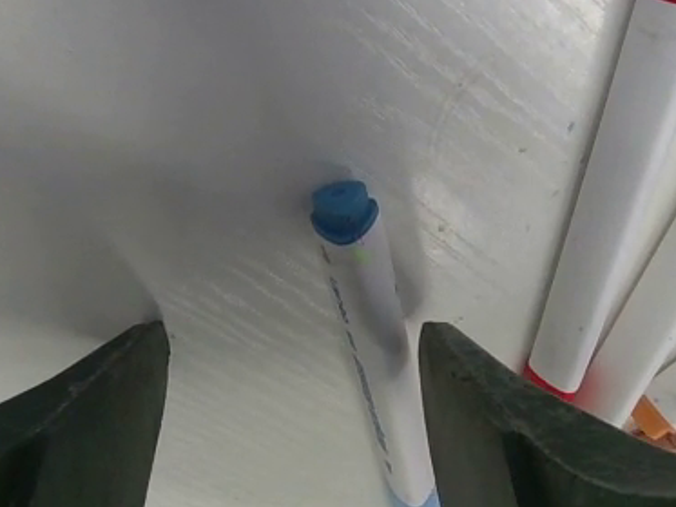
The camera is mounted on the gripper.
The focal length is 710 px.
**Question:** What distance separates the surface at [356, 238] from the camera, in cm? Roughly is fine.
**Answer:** 13 cm or so.

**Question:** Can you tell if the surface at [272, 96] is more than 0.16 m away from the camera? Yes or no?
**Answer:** No

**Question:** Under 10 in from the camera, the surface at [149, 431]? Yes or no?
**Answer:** Yes

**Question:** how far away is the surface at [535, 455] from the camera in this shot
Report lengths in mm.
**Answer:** 79 mm, roughly.

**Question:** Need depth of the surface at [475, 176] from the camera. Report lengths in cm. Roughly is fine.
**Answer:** 13 cm or so.

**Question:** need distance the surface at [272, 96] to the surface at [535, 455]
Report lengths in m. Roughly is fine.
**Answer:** Just about 0.07 m.

